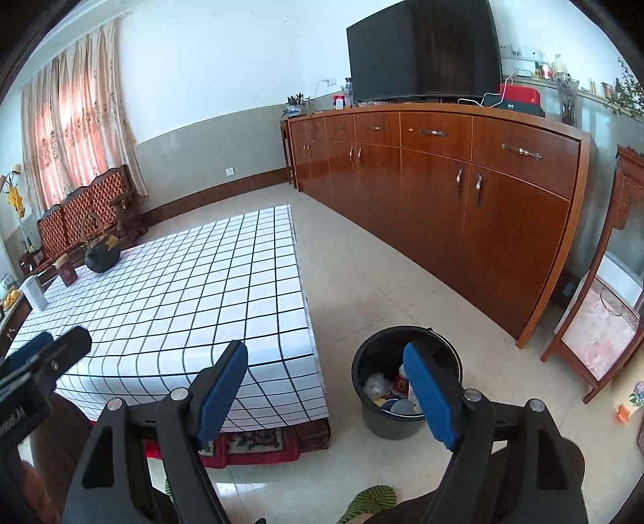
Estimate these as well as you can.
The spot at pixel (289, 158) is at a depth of 96 inches.
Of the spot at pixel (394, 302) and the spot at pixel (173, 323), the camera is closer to the spot at pixel (173, 323).
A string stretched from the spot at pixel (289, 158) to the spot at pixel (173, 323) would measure 99 inches.
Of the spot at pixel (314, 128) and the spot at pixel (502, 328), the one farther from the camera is the spot at pixel (314, 128).
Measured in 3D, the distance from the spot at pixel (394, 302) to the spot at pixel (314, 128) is 56 inches.
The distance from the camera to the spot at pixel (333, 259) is 51 inches.
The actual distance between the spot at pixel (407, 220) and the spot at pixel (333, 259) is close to 17 inches.
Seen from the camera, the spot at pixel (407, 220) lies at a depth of 44 inches.
